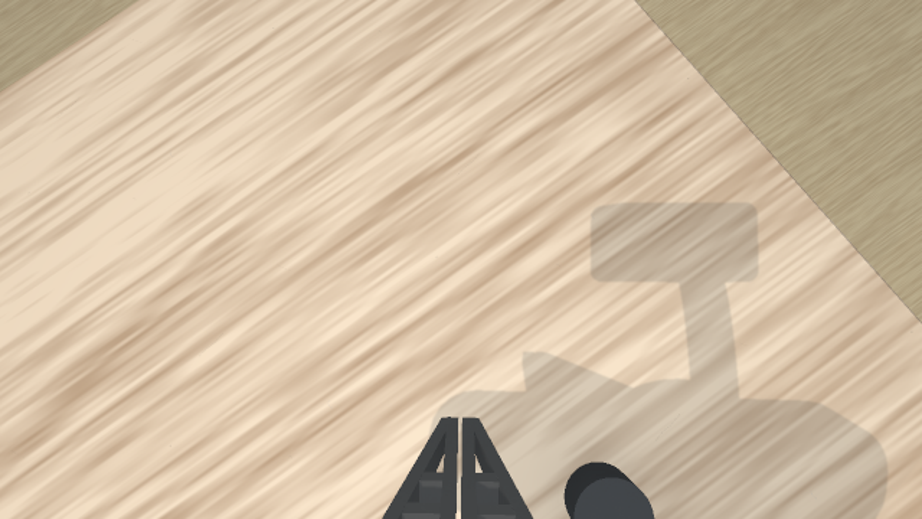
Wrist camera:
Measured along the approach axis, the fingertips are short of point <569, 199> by 5.7 inches.
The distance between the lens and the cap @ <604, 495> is 8.6 inches.
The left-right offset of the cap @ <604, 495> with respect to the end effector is 2.3 inches right.
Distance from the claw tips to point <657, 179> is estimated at 7.3 inches.
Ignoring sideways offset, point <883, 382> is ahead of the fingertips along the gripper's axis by 4.1 inches.
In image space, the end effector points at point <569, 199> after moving up.
